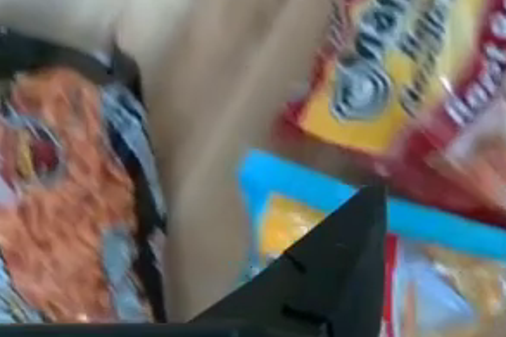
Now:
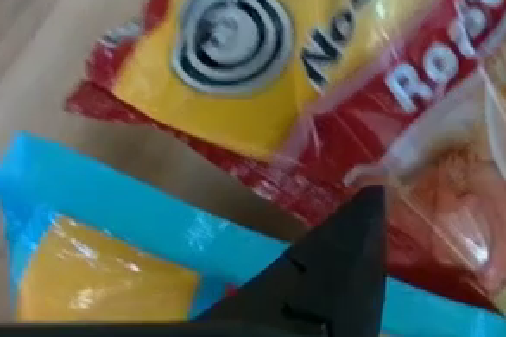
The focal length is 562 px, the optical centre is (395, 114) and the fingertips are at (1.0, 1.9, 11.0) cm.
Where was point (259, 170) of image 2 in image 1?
[380, 160]
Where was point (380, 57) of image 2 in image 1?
[442, 97]
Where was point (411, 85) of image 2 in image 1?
[461, 110]
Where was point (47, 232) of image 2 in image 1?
[269, 201]
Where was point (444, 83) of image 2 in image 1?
[479, 107]
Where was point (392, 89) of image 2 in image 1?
[450, 113]
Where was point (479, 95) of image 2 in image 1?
[500, 112]
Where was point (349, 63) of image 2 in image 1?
[425, 101]
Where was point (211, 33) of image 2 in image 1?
[349, 91]
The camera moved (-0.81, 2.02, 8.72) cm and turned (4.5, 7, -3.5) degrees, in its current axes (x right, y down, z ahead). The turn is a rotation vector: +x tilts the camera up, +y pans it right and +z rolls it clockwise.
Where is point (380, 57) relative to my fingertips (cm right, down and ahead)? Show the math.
Match in image 1: (442, 97)
Lens distortion: small
Without the rotation = (442, 97) rotated by (-4.5, -7, 3.5) degrees = (373, 142)
Shift in y = 142 - 57 = 85 px
Pixels from centre = 142 - 114 = 28 px
Depth = (focal length × move down - pixels from centre × move ahead) / shift = (562 × 2.02 - 28 × 8.72) / 85 = (1135.24 - 244.16) / 85 = 891.08 / 85 = 10.5 cm
Right of the camera = (x - centre x) × depth / focal length = (380 - 395) × 10.5 / 562 = -0.3 cm
Down from the camera = (y - centre y) × depth / focal length = (57 - 114) × 10.5 / 562 = -1.1 cm
From the fingertips = (right, down, depth) - fingertips = (-0.3, -1.1, 10.5) - (1.0, 1.9, 11.0) = (-1.3, -3.0, -0.5) cm
Between the fingers? no
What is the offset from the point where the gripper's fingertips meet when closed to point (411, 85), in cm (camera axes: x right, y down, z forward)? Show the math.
Match in image 1: (461, 110)
Lens distortion: small
Without the rotation = (461, 110) rotated by (-4.5, -7, 3.5) degrees = (391, 156)
Shift in y = 156 - 85 = 71 px
Pixels from centre = 156 - 114 = 42 px
Depth = (focal length × move down - pixels from centre × move ahead) / shift = (562 × 2.02 - 42 × 8.72) / 71 = (1135.24 - 366.24) / 71 = 769 / 71 = 10.8 cm
Right of the camera = (x - centre x) × depth / focal length = (411 - 395) × 10.8 / 562 = 0.3 cm
Down from the camera = (y - centre y) × depth / focal length = (85 - 114) × 10.8 / 562 = -0.6 cm
From the fingertips = (right, down, depth) - fingertips = (0.3, -0.6, 10.8) - (1.0, 1.9, 11.0) = (-0.7, -2.5, -0.2) cm
Between the fingers? no
